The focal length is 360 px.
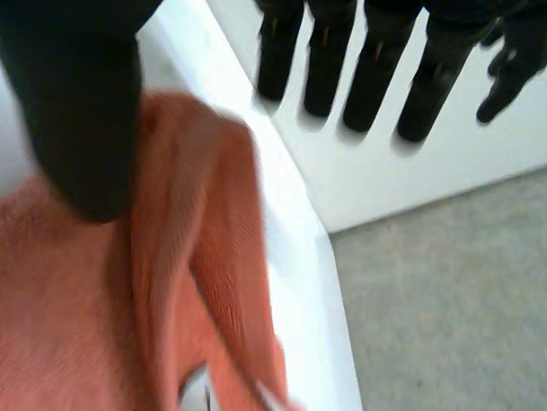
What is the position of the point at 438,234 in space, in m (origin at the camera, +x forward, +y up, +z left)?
(0.746, -0.060, -0.348)

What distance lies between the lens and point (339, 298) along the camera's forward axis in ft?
2.371

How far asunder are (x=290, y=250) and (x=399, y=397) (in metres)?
0.324

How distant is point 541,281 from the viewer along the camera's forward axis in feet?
1.969

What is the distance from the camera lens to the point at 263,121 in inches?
22.98

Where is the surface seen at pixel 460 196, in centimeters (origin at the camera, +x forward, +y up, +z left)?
(78.2, 2.0, -41.4)

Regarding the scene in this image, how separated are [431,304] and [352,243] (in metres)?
0.224

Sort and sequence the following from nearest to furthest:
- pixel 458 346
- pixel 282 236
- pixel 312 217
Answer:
pixel 282 236 < pixel 458 346 < pixel 312 217

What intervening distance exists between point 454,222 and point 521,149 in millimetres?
193

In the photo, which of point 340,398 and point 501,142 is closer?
point 340,398

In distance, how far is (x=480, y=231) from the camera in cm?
70.7

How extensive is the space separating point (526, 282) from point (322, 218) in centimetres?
39.7

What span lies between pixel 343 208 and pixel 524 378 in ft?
1.397

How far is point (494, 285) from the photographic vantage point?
628mm

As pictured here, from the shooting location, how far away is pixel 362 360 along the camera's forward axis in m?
0.641

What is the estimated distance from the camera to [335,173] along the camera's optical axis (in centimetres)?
72.1

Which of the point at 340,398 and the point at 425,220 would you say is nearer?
the point at 340,398

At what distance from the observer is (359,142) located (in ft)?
2.205

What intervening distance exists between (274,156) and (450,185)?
0.427 metres

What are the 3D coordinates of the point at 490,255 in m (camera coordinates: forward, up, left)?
(0.667, -0.095, -0.411)

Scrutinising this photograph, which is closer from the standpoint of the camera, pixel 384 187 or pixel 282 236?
pixel 282 236

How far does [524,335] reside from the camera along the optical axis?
559 millimetres

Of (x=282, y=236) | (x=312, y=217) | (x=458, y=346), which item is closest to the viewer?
(x=282, y=236)
